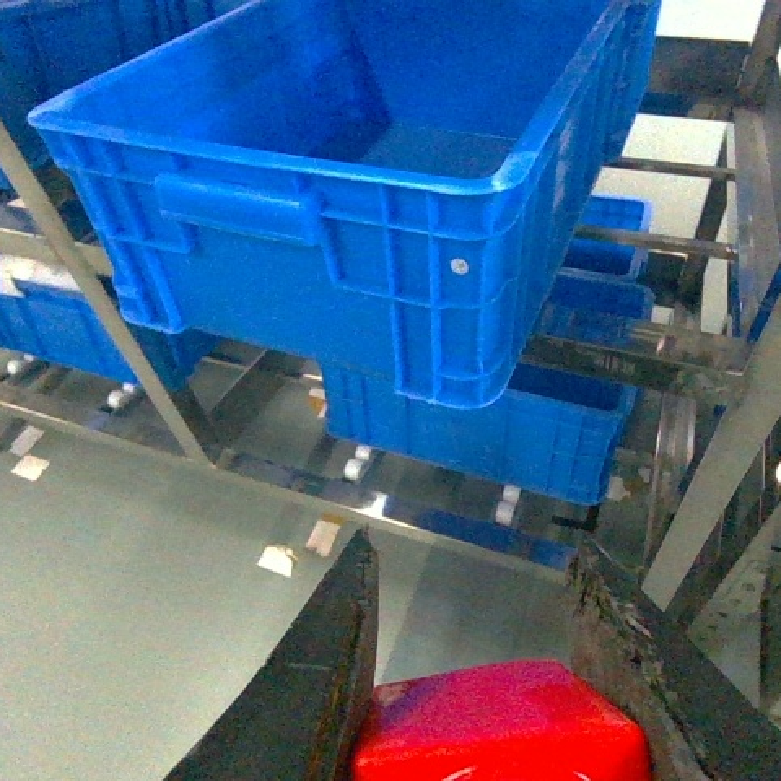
Prompt: What's the actual width across the handle, in mm?
Response: 27 millimeters wide.

Prompt: From this vantage point, how far off is the blue box at pixel [339, 183], in mm?
Response: Somewhere near 351 millimeters.

Prompt: Estimate how far from the lens the handle is. Use mm.
Response: Its depth is about 378 millimeters.

Prompt: Where along the depth axis is the red block, counting from the camera, in mm?
Response: Maybe 72 millimeters.

